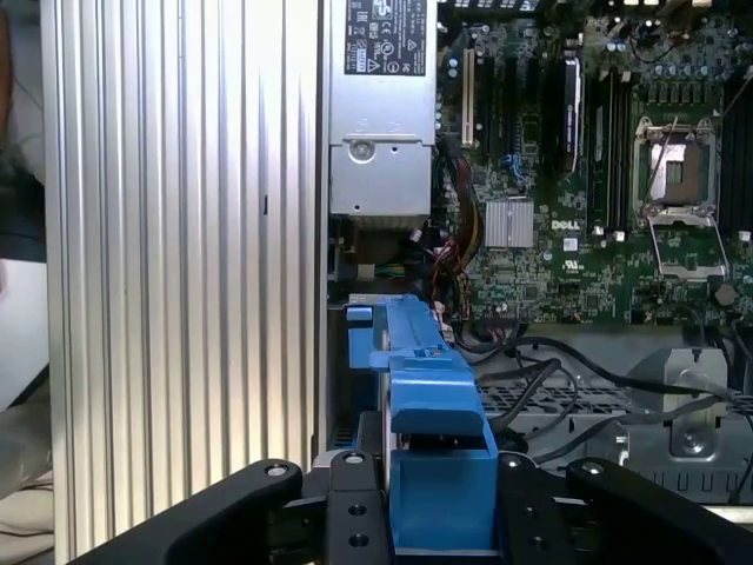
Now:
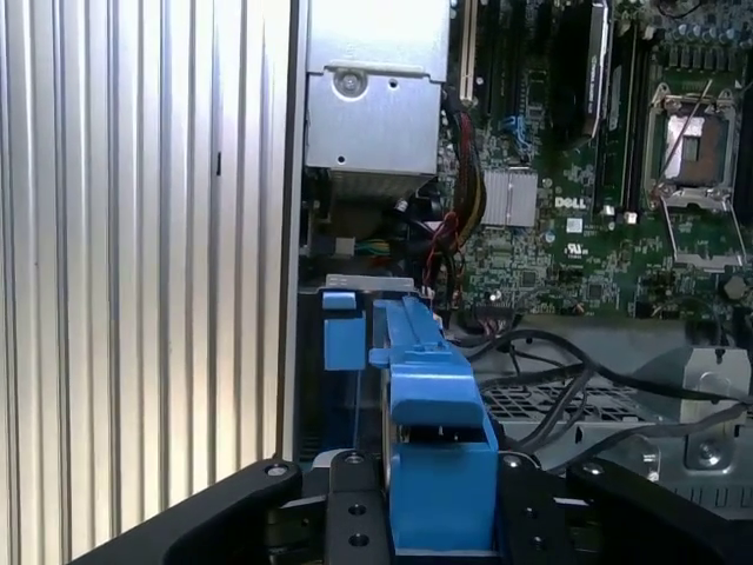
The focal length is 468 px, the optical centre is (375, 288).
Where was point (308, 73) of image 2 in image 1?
[330, 145]
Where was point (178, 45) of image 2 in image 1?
[232, 111]
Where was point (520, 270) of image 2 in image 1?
[523, 285]
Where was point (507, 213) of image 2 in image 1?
[508, 236]
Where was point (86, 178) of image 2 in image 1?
[162, 221]
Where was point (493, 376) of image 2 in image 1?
[502, 377]
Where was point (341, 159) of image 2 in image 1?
[357, 207]
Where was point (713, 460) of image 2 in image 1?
[697, 449]
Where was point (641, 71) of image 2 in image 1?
[623, 108]
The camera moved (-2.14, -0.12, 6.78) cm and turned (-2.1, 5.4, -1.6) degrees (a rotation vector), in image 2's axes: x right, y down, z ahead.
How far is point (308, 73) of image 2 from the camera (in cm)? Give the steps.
Same point in image 1: (330, 145)
Lens distortion: small
Corrected for the turn = (330, 145) rotated by (2.1, -5.4, 1.6) degrees = (289, 122)
Disparity in y = 122 - 73 = 49 px
Pixels from centre = 122 - 288 = -166 px
Depth = (focal length · move down - pixels from centre · move ahead) / disparity = (468 · (-0.12) - (-166) · 6.78) / 49 = (-56.16 - (-1125.48)) / 49 = 1069.32 / 49 = 21.8 cm
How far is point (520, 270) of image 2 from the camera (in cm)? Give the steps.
Same point in image 1: (523, 285)
Lens distortion: small
Corrected for the turn = (523, 285) rotated by (2.1, -5.4, 1.6) degrees = (476, 272)
Disparity in x = 476 - 520 = -44 px
Pixels from centre = 476 - 375 = 101 px
Depth = (focal length · move right - pixels from centre · move ahead) / disparity = (468 · (-2.14) - 101 · 6.78) / (-44) = (-1001.52 - 684.78) / (-44) = -1686.3 / (-44) = 38.3 cm
